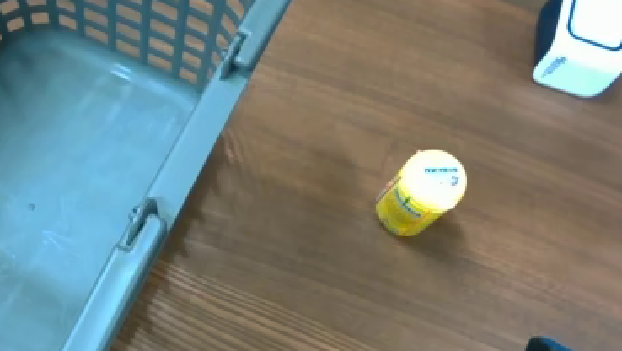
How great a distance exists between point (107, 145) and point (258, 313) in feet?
0.693

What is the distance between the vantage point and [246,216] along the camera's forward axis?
21.15 inches

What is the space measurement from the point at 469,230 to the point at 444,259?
4.7 centimetres

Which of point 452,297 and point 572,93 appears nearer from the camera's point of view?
point 452,297

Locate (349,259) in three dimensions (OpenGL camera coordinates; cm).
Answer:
(3.6, -8.2, -54.5)

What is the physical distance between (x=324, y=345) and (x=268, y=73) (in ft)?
0.987

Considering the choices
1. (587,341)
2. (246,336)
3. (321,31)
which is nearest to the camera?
(246,336)

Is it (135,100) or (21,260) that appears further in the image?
(135,100)

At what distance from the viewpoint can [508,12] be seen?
2.493 ft

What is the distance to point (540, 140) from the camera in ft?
2.207

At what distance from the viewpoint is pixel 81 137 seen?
497mm

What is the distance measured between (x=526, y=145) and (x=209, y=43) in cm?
39.3

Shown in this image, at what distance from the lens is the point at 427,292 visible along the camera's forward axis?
21.69 inches

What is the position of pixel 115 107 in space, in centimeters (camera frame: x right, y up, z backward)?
(-19.3, 6.7, -51.9)

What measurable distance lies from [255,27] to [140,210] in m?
0.116

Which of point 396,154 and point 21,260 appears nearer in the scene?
point 21,260

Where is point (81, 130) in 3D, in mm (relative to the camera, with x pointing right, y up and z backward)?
(-219, 43, -499)

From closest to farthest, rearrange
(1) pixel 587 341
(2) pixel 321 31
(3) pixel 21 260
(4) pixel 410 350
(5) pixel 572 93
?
(3) pixel 21 260 < (4) pixel 410 350 < (1) pixel 587 341 < (2) pixel 321 31 < (5) pixel 572 93

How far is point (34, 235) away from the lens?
447 millimetres

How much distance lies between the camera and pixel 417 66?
67.9 centimetres

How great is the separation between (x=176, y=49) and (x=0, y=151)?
0.611ft

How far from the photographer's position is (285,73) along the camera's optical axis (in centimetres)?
62.7

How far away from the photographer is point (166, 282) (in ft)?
1.602
